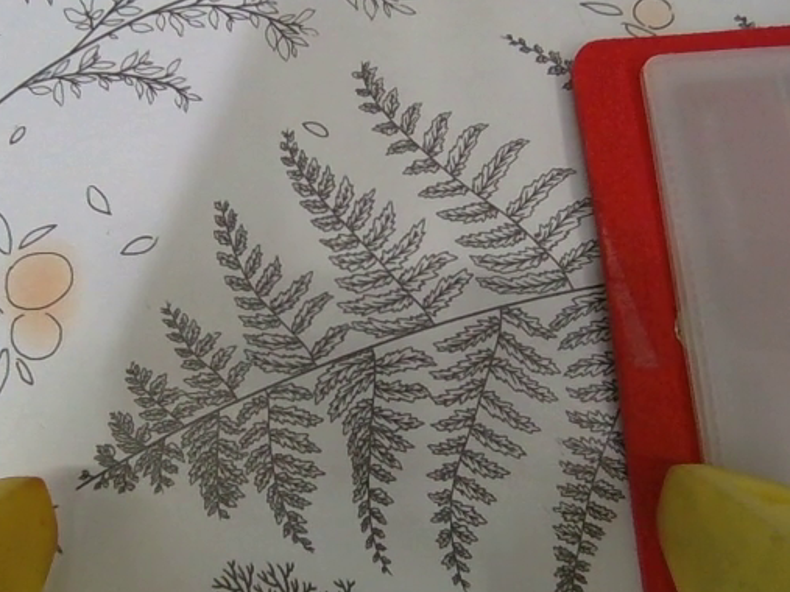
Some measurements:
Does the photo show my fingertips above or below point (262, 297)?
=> The fingertips appear below point (262, 297) in the photo.
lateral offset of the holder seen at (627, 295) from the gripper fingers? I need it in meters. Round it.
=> 0.05 meters to the right to line up with the holder seen at (627, 295).
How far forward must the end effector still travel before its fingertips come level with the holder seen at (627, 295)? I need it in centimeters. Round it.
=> 2 centimeters along the approach axis.
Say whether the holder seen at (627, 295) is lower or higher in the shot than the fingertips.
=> The holder seen at (627, 295) is higher in the shot.
